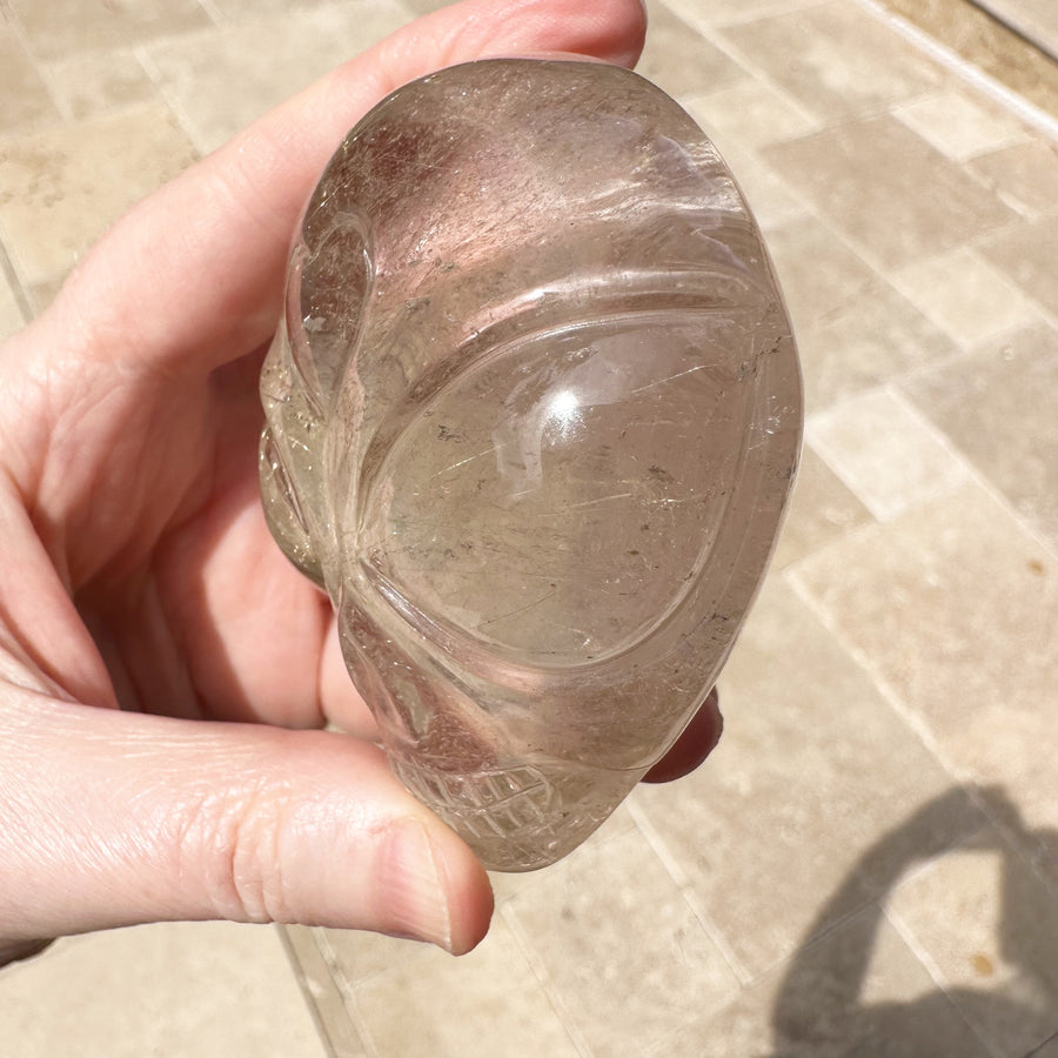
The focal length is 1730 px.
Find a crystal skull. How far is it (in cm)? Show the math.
Position in the image: (530, 435)
Opposite edges: (530, 59), (530, 864)
Size in pixels = 864 - 59 = 805 px
True size ≈ 9.0 cm
Distance = focal length * true size / size in pixels = 1730 * 9.0 / 805 = 19.3 cm
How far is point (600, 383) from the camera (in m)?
0.186
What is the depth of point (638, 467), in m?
0.187
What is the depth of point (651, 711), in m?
0.195
